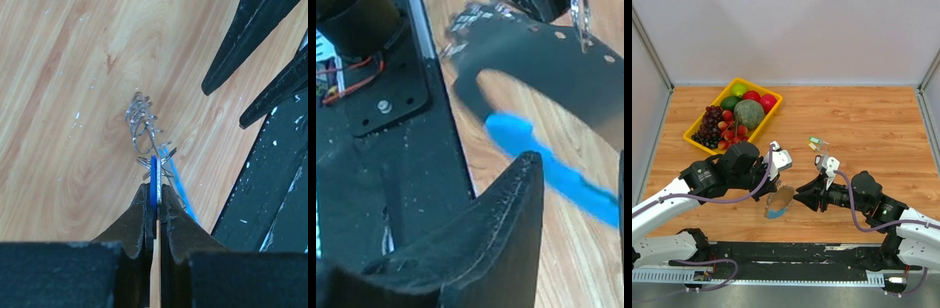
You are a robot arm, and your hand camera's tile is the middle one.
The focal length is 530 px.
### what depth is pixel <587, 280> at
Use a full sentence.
Relative to the camera, pixel <587, 280> sits at a depth of 32.7 centimetres.

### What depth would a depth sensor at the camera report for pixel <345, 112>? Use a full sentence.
Measured from the camera, pixel <345, 112> is 47.2 centimetres away.

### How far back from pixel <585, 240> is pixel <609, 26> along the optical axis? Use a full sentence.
Pixel <609, 26> sits deeper in the scene than pixel <585, 240>, by 6.4 centimetres.

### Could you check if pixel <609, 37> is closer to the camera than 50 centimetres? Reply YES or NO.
YES

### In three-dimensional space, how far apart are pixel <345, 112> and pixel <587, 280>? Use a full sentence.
The distance separating pixel <345, 112> and pixel <587, 280> is roughly 25.4 centimetres.

